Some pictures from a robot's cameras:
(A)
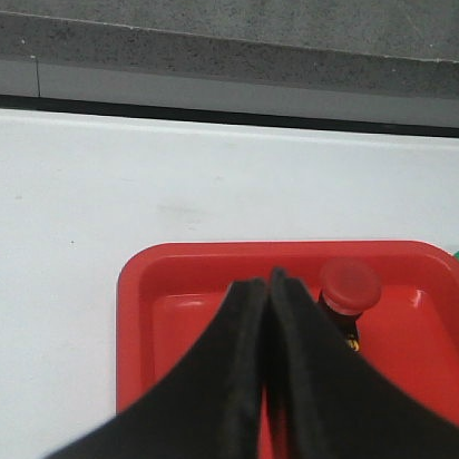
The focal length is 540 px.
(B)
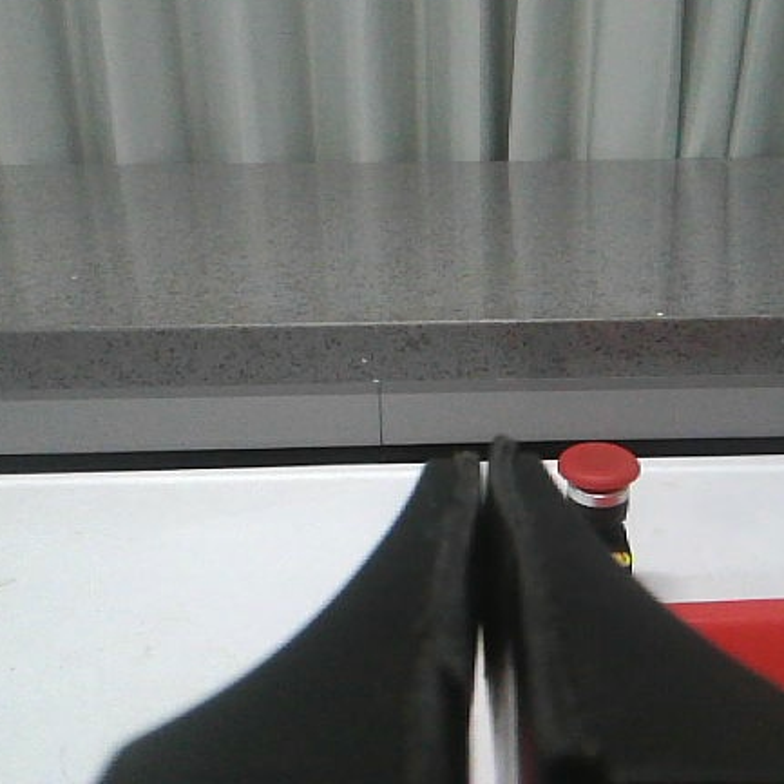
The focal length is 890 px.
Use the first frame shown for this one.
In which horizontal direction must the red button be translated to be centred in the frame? left
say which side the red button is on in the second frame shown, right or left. right
